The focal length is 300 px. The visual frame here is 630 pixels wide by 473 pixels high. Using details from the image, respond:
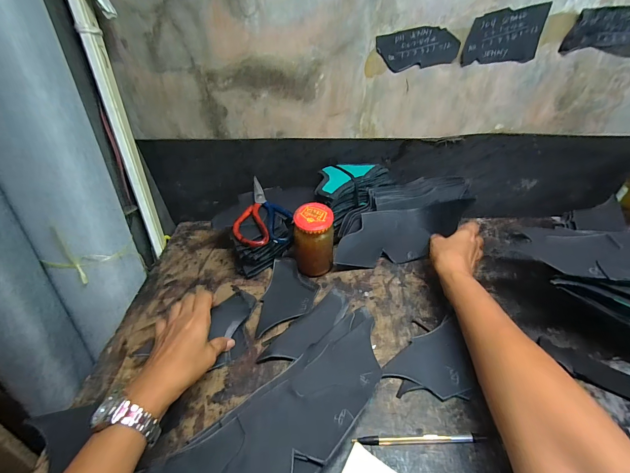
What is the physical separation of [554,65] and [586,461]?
0.52 m

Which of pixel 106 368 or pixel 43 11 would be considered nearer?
pixel 43 11

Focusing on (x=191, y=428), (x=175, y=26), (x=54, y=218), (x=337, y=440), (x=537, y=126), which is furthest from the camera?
(x=537, y=126)

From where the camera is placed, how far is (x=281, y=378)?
369 mm

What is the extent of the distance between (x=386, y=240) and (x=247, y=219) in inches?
9.64

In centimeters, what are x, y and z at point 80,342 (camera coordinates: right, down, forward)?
(-38.0, 17.2, 48.6)

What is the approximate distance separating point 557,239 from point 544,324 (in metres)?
0.12

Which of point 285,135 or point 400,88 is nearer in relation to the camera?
point 400,88

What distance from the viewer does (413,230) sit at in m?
0.52

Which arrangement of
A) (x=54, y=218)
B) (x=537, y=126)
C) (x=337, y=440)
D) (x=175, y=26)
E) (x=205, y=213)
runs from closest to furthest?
(x=337, y=440) → (x=54, y=218) → (x=175, y=26) → (x=537, y=126) → (x=205, y=213)

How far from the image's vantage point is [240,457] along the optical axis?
0.993 ft

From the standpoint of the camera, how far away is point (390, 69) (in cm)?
47.7

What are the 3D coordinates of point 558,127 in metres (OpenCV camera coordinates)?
(0.424, -0.189, 0.520)

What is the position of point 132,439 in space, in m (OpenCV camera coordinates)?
(-0.157, 0.175, 0.258)

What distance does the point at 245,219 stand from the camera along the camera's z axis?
0.52 metres

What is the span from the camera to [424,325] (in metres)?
0.43

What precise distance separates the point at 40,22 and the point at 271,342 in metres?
0.46

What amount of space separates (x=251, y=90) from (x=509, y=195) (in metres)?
0.54

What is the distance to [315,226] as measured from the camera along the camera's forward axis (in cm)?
43.4

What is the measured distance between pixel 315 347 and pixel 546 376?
0.806ft

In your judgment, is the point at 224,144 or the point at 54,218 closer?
the point at 54,218

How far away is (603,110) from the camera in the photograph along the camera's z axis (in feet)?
1.63

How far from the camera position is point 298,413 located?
333mm
